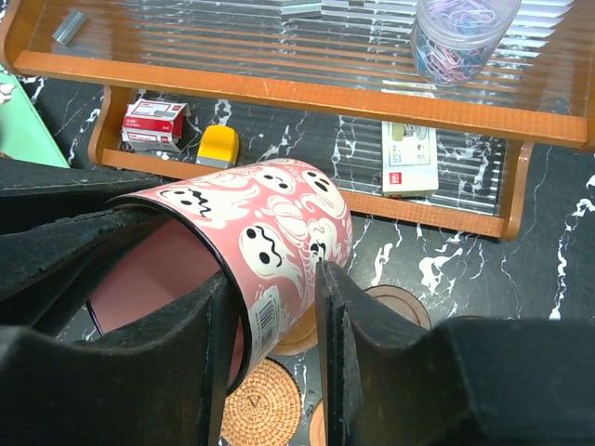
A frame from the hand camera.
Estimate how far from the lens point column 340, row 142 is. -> 43.5 cm
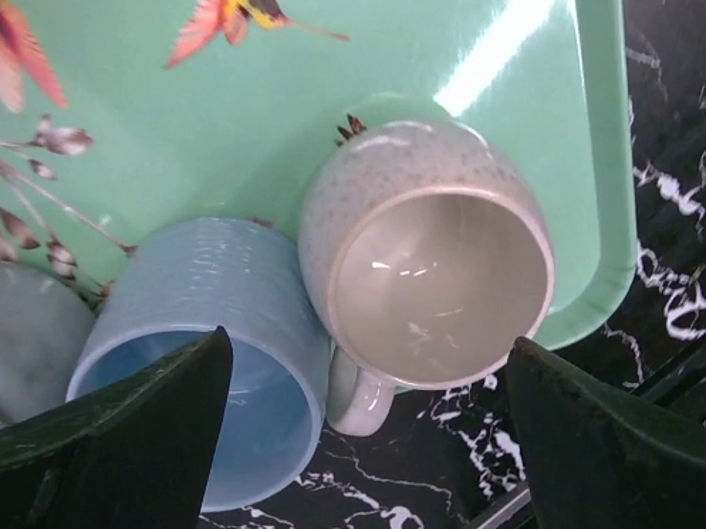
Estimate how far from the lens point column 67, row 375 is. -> 21.8 cm
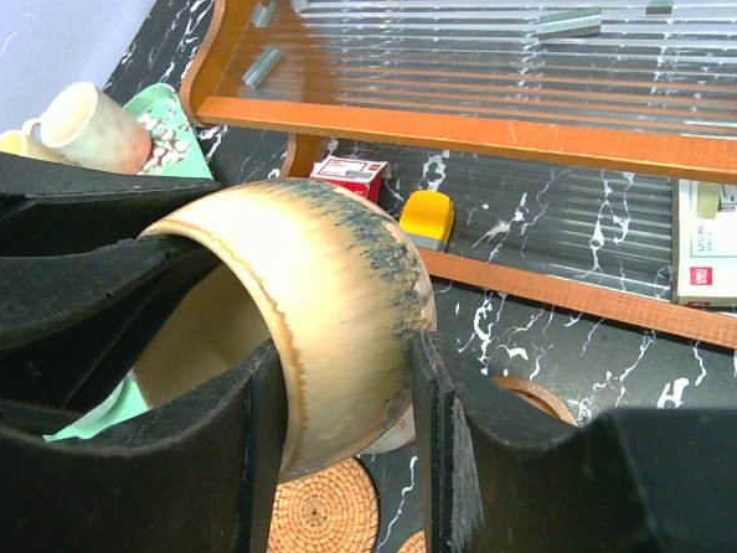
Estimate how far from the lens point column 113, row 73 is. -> 73.9 cm
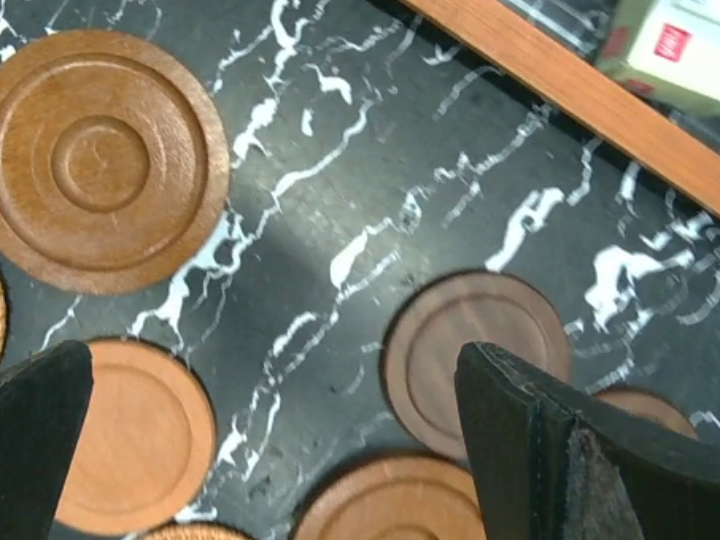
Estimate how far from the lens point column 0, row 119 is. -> 24.4 cm
